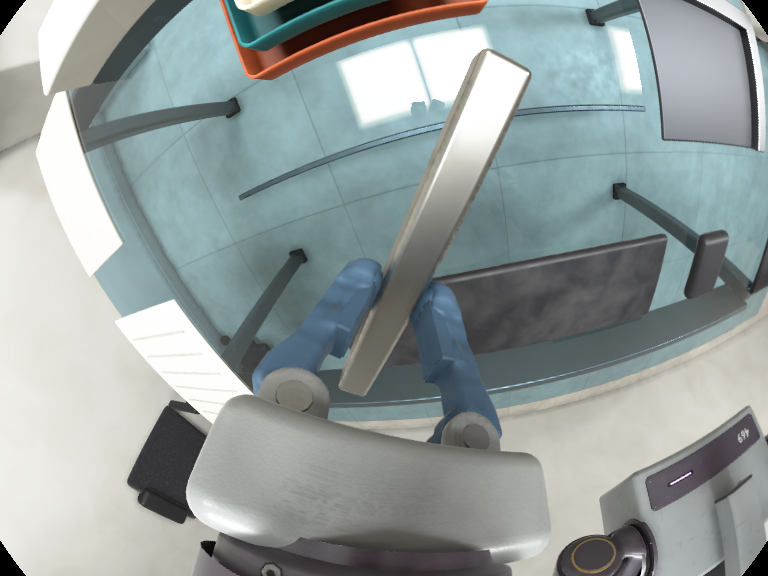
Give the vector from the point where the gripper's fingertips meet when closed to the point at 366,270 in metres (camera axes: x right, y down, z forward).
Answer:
(-0.013, -0.008, -0.016)

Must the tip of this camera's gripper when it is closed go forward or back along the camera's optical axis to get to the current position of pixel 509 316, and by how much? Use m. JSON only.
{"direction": "forward", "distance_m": 0.175}

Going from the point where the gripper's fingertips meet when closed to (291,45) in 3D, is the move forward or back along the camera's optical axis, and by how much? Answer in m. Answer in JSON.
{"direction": "forward", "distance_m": 0.043}

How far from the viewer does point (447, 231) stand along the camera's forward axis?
9.3cm

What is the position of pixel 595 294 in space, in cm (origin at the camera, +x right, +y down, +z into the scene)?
(25.2, 0.8, 26.4)

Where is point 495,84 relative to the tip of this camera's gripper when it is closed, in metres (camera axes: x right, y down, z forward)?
(0.027, -0.062, -0.061)

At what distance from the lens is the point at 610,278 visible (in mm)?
248

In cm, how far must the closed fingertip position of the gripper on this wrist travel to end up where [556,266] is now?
21.9

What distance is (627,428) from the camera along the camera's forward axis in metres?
1.287

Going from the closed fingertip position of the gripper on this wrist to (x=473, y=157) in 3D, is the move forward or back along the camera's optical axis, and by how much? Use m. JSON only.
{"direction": "back", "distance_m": 0.046}

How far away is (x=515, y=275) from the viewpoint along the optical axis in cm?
26.5

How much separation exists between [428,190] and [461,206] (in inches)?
0.49

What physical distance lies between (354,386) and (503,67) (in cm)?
16.5

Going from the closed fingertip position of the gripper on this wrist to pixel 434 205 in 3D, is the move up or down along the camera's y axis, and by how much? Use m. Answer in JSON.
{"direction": "up", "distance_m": 0.029}

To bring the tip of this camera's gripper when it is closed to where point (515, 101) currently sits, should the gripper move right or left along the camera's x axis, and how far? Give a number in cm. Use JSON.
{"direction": "right", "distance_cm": 3.4}

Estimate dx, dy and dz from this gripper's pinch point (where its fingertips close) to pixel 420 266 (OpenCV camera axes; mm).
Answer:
(8, -10, -20)

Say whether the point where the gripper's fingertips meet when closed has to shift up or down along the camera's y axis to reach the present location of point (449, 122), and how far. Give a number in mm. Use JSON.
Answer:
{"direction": "up", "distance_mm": 53}

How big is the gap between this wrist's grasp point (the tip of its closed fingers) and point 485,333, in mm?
232

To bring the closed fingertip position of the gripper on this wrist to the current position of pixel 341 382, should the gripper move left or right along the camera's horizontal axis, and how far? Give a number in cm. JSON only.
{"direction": "left", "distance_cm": 3.1}
